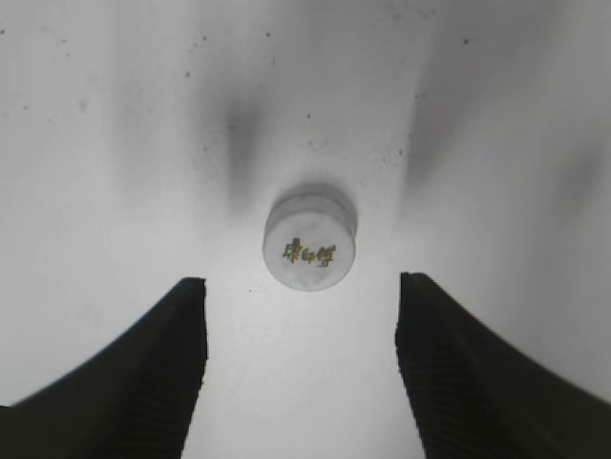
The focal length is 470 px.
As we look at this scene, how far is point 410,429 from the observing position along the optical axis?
0.184 meters

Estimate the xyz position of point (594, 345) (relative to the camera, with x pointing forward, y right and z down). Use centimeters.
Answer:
(16.3, 9.9, 4.6)

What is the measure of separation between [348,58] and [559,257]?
3.61 inches

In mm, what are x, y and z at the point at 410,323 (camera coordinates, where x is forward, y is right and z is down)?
(107, 23, 25)

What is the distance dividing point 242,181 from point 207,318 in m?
0.055

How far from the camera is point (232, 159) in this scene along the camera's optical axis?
0.143 m

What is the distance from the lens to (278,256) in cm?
14.2

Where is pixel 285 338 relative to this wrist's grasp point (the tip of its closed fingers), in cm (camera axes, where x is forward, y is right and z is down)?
(4.9, -0.7, 2.0)

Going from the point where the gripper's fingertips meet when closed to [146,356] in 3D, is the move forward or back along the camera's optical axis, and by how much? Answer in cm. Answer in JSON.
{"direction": "back", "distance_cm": 3.9}

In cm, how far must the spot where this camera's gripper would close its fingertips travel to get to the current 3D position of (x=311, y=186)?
4.1

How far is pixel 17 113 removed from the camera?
0.141 m

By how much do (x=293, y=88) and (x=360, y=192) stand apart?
37 millimetres

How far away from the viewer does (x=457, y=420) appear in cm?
8.0

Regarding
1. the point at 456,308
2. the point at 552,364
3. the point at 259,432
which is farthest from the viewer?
the point at 259,432

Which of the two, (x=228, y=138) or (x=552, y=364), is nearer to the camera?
(x=228, y=138)

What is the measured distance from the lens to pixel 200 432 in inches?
7.52

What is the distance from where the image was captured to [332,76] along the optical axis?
5.19 inches

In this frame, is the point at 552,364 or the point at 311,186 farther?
the point at 552,364

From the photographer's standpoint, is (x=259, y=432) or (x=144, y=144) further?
(x=259, y=432)

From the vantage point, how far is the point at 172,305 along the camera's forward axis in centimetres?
10.0

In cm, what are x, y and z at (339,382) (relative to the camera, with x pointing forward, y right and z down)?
(17.7, 1.2, 6.4)

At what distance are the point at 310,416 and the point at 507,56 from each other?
0.144 m

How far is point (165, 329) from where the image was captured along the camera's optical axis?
90 mm

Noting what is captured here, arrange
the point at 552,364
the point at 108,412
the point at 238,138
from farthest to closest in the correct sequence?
the point at 552,364
the point at 238,138
the point at 108,412

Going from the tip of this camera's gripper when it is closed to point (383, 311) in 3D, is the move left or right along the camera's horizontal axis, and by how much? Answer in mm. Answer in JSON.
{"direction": "right", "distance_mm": 27}

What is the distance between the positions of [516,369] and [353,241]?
2.77 inches

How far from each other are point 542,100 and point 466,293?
65 millimetres
